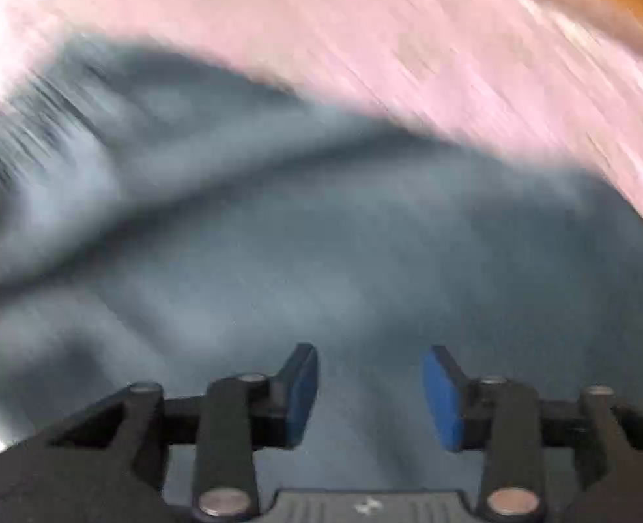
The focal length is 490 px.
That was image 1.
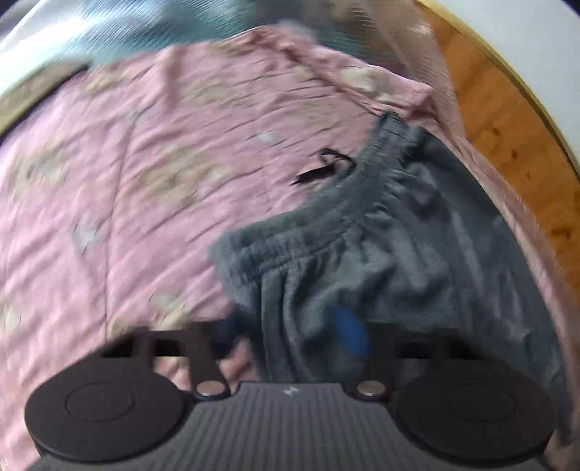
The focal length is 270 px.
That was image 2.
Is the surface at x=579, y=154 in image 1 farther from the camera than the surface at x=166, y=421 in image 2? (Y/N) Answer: Y
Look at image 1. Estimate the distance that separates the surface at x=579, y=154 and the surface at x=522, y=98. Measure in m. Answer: 0.076m
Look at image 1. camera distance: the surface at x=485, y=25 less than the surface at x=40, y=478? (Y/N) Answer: N
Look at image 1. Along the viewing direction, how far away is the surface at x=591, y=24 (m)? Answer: 0.471m
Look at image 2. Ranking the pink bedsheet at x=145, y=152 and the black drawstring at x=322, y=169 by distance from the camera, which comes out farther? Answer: The black drawstring
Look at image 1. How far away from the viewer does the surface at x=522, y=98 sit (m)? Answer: 0.413m
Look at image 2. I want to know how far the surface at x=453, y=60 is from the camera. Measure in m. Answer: 0.356m
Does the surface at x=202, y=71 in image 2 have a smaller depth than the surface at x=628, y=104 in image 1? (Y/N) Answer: Y
